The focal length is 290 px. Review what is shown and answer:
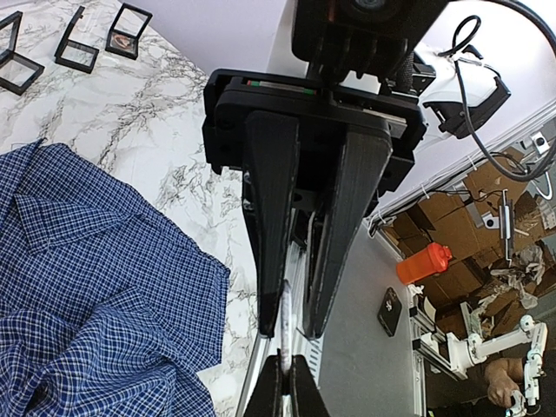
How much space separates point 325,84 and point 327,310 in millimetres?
95

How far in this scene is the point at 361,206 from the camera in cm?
10.2

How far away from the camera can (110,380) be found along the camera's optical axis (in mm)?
156

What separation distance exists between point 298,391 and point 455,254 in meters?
2.755

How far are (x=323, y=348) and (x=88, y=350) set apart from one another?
39.7 cm

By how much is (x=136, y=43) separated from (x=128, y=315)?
1.767 feet

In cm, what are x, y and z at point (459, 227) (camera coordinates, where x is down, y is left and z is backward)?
(11.0, -146.5, -215.1)

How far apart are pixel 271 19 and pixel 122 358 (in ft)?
2.203

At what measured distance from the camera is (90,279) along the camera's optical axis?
253 mm

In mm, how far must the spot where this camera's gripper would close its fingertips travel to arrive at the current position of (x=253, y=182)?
66

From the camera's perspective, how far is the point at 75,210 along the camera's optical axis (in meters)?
0.267

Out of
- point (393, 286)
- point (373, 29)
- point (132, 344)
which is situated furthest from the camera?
point (393, 286)

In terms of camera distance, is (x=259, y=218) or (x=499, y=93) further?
(x=499, y=93)

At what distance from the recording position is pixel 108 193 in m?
0.313

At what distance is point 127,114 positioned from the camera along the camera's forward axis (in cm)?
40.4

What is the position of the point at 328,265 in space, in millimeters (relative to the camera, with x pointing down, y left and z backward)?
(17, -15, -98)

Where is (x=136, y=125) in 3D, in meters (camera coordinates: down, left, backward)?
(-0.139, 0.232, -0.409)

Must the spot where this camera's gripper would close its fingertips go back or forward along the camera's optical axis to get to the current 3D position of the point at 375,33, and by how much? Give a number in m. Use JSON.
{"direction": "back", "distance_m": 0.021}

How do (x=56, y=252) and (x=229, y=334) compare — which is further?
(x=229, y=334)

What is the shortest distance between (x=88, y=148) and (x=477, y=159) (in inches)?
33.49

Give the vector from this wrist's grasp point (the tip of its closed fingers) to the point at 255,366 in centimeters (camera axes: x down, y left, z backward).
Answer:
(14.8, 3.8, -26.0)

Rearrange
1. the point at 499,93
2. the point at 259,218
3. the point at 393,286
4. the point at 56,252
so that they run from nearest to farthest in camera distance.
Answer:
the point at 259,218, the point at 56,252, the point at 499,93, the point at 393,286

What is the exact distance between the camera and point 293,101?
0.112 meters

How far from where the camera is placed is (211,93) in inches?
4.71

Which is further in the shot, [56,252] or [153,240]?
[153,240]

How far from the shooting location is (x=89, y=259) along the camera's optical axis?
0.265m

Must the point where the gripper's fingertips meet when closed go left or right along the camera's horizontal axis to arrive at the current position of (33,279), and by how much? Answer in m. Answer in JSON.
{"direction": "left", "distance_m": 0.242}
